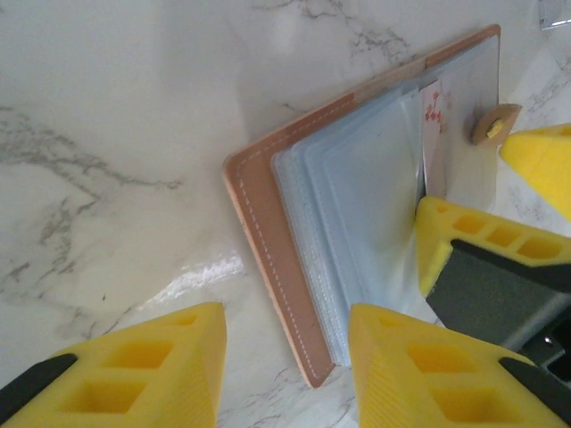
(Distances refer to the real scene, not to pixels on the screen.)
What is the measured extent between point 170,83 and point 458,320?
5.14 inches

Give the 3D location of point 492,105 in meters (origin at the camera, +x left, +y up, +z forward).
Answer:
(-0.111, 0.057, 0.185)

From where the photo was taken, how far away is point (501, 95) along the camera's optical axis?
0.645 ft

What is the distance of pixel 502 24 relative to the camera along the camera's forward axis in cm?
17.9

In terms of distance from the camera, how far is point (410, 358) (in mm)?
69

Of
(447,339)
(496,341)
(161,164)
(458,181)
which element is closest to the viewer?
(447,339)

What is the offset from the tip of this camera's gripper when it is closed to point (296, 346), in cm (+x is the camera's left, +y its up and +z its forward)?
(-0.4, -2.3, 4.2)

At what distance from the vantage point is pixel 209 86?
0.096 m

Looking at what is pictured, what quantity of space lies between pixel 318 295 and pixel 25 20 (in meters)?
0.112

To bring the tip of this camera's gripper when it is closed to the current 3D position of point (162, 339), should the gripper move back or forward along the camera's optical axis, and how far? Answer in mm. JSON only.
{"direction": "back", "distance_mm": 24}

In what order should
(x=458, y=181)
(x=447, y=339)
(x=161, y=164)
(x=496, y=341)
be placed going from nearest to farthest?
(x=447, y=339) → (x=161, y=164) → (x=496, y=341) → (x=458, y=181)

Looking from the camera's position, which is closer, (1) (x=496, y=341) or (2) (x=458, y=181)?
(1) (x=496, y=341)

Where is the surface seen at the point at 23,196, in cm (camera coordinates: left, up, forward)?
(5.8, 0.4, 7.7)

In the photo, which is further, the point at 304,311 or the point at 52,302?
the point at 304,311

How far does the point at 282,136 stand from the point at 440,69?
0.276 ft

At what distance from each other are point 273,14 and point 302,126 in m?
0.034

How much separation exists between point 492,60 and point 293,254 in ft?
0.487

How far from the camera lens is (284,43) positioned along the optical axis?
0.349 feet

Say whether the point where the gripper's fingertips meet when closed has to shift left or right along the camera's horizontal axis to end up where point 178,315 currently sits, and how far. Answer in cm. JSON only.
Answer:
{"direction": "left", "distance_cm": 2.6}

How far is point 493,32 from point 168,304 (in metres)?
0.197

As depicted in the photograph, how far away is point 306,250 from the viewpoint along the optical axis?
4.71 inches

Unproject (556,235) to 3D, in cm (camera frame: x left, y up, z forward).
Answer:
(-9.0, -0.8, 11.5)

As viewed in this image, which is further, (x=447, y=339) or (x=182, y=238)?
(x=182, y=238)

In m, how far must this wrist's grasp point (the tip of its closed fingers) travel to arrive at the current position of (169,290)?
0.037

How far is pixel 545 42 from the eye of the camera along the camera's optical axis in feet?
0.698

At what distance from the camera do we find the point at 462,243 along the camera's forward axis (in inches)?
4.83

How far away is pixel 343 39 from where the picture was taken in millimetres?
120
